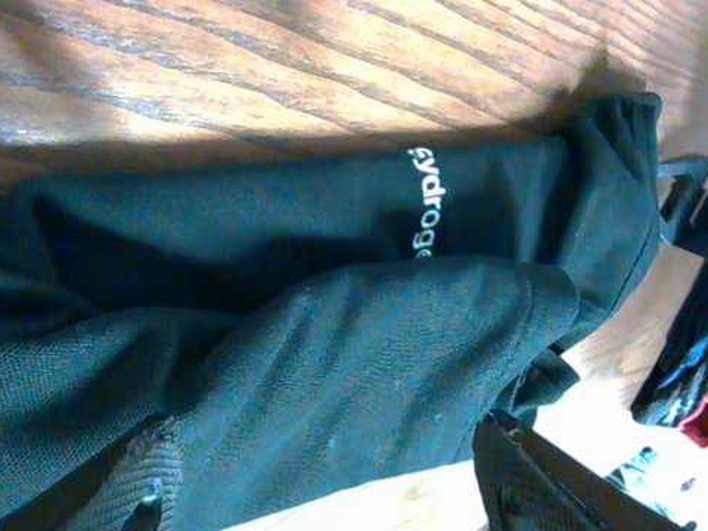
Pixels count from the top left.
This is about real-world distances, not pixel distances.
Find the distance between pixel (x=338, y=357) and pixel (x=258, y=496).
Approximately 7.2 cm
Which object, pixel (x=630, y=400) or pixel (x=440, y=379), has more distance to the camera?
Pixel (x=630, y=400)
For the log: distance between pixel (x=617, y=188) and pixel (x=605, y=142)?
Approximately 2.6 cm
